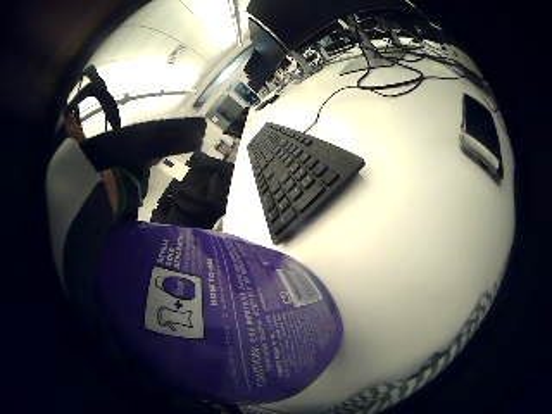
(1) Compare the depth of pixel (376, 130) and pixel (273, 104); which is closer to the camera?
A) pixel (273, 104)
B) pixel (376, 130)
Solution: B)
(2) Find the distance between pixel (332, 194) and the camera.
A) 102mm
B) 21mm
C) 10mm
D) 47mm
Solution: A)
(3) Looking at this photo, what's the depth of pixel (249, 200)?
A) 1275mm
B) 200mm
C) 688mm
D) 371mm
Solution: B)
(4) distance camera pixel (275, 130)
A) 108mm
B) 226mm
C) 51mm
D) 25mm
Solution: B)
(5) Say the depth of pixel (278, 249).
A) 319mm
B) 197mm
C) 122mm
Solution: C)
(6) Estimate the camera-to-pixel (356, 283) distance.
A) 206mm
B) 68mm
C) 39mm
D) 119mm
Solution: B)
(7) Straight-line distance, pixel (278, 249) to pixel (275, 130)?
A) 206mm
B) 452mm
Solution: A)
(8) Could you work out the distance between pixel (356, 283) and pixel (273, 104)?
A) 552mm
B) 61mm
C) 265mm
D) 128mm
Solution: A)
